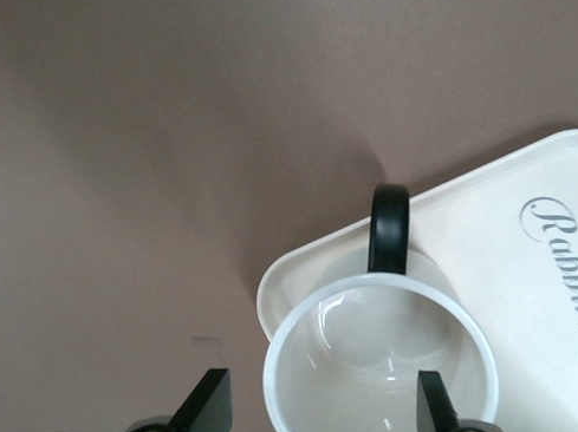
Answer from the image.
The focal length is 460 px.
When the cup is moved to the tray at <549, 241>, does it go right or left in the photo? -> Right
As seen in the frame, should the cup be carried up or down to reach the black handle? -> Up
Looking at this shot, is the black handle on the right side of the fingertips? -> Yep
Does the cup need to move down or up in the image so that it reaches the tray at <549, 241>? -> Up
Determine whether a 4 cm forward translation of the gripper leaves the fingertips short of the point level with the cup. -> Yep
